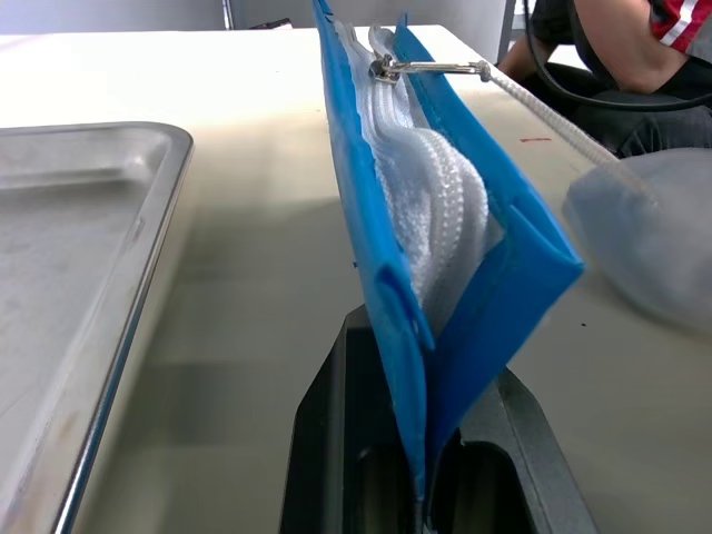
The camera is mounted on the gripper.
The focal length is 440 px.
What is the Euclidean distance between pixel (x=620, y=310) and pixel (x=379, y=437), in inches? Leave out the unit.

5

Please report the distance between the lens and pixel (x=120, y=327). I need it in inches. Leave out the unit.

5

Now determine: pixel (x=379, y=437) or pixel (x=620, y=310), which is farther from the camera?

pixel (x=620, y=310)

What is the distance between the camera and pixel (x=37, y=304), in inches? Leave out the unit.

6

